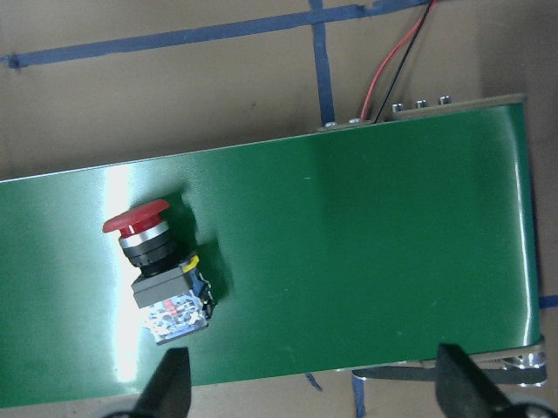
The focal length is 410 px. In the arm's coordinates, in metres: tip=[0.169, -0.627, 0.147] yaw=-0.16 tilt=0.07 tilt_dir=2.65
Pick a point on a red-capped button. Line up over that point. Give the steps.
Red-capped button: at (140, 218)
Where the gripper would land: (310, 294)
Gap right in the picture ≈ -0.091 m
Gap up in the picture ≈ 0.050 m
Picture right, in the arm's axes = (cos(yaw), sin(yaw)) = (cos(-0.16), sin(-0.16)) = (0.987, -0.159)
Picture up, in the arm's axes = (-sin(yaw), cos(yaw)) = (0.159, 0.987)
Move = gap right × picture right + gap up × picture up = -0.091 × (0.987, -0.159) + 0.050 × (0.159, 0.987) = (-0.082, 0.064) m
Goal = tip + move = (0.169, -0.627) + (-0.082, 0.064) = (0.087, -0.563) m
Distance to move = √((-0.082)² + 0.064²) = 0.104 m
Lined up before the move (within 0.02 m)? 0.104 ≥ 0.02, so no
